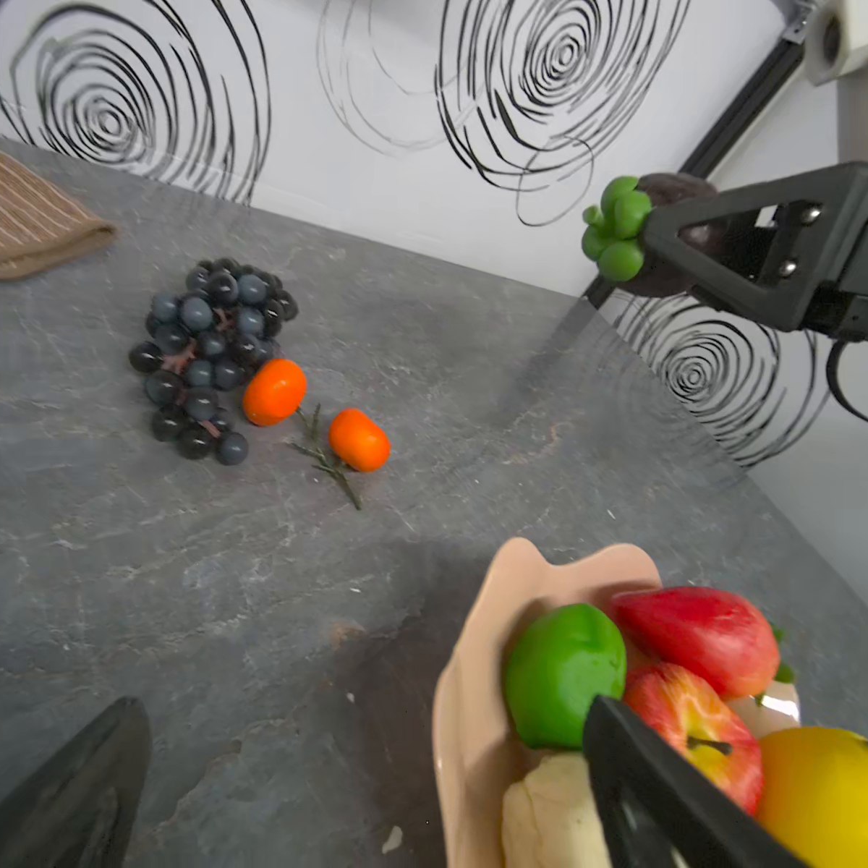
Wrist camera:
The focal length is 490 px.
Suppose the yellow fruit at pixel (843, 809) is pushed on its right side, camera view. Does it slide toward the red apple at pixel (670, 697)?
yes

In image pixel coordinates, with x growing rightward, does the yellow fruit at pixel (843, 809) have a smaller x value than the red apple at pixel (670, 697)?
no

